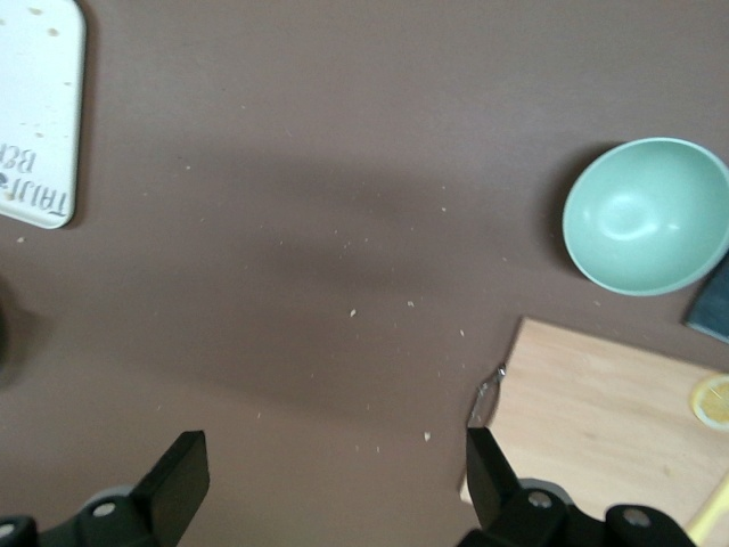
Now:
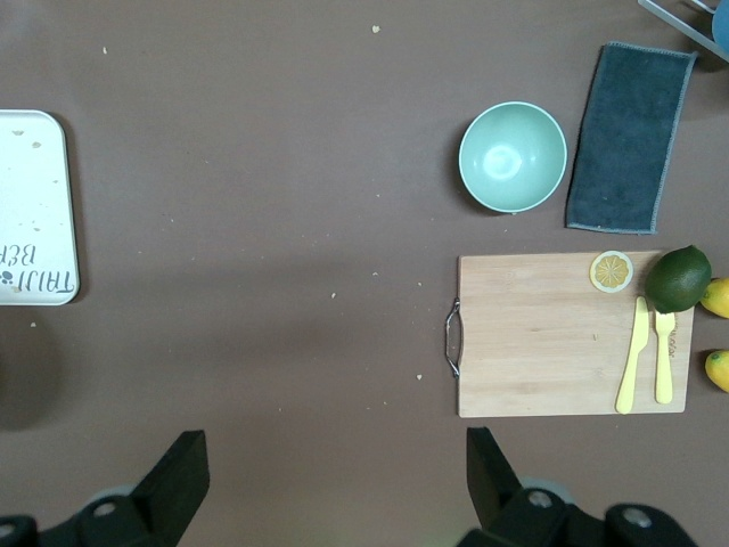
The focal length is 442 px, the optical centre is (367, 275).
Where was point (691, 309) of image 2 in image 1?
out of view
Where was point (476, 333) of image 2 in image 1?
[513, 414]
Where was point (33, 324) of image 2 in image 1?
[21, 239]
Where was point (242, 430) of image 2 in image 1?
[213, 422]
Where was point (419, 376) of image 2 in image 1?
[427, 436]
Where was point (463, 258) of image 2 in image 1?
[528, 321]
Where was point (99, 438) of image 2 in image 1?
[68, 377]
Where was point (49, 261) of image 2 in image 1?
[47, 175]
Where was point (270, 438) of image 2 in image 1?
[241, 440]
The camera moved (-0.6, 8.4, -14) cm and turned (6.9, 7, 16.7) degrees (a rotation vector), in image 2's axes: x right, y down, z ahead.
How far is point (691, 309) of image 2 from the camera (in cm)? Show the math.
Same point in image 1: out of view, so can't triangulate
Depth by eye ~ 61.1 cm
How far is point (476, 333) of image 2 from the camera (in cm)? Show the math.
Same point in image 1: (513, 414)
Lens distortion: small
Without the rotation = (513, 414) rotated by (-6.9, -7, -16.7) degrees = (501, 427)
Disparity in y = 427 - 333 = 94 px
Pixels from centre = 427 - 275 = 152 px
Depth = (focal length * move down - pixels from centre * move ahead) / disparity = (442 * 8.4 - 152 * (-14)) / 94 = (3712.8 - (-2128)) / 94 = 5840.8 / 94 = 62.1 cm
